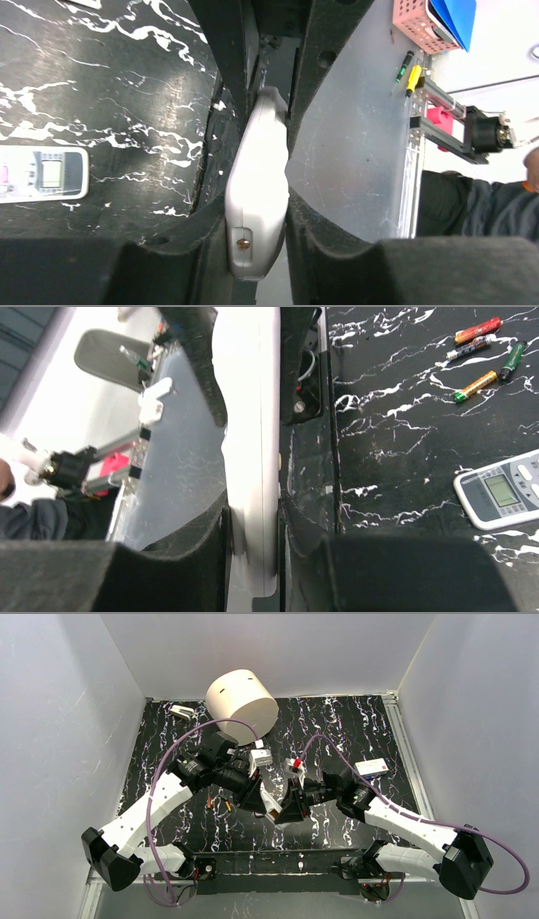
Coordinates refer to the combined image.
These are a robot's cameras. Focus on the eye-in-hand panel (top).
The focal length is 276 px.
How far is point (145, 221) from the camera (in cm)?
33.4
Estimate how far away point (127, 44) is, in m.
0.329
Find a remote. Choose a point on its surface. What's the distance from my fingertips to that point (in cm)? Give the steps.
Where the fingertips would meet: pixel (260, 187), depth ≈ 14.9 cm
Remote: pixel (257, 190), depth ≈ 10.6 cm
Ahead = object depth − fingertip depth = 10.6 − 14.9 = -4.3 cm
Right of the fingertips ≈ 0.0 cm
Down from the fingertips ≈ -0.4 cm
Total distance = √(ahead² + right² + down²) = √((-4.3)² + 0.0² + (-0.4)²) = 4.3 cm
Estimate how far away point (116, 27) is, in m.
0.322
